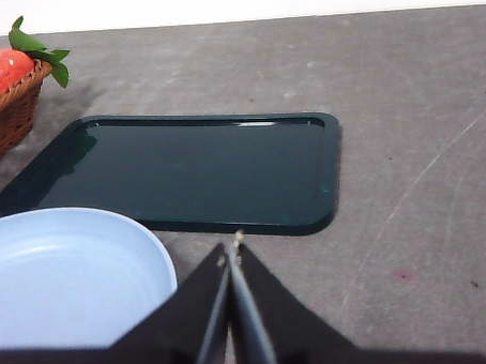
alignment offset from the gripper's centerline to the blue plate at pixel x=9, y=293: left: 141 mm / down: 118 mm
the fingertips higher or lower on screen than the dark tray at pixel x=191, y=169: lower
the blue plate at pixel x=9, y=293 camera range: 309 mm
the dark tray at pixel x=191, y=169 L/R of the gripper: left
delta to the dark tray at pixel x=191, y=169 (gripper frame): left: 33 mm / down: 77 mm / forward: 264 mm
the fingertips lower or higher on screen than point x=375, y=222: lower
